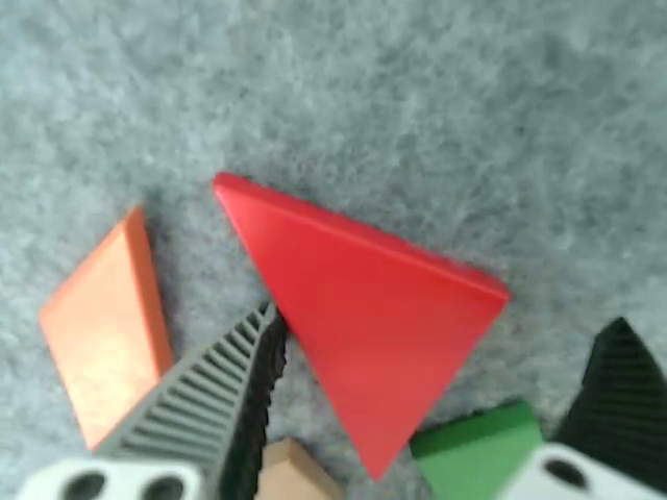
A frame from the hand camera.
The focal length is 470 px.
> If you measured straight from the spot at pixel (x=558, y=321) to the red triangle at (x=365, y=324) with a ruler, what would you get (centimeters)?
approximately 5.0 cm
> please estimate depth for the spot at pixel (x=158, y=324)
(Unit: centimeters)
approximately 10.9 cm
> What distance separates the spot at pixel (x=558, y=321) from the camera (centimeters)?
approximately 11.8 cm
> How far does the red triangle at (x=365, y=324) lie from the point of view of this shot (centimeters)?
approximately 10.7 cm
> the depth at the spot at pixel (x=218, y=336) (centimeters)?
approximately 10.1 cm
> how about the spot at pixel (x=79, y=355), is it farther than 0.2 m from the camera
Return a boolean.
false
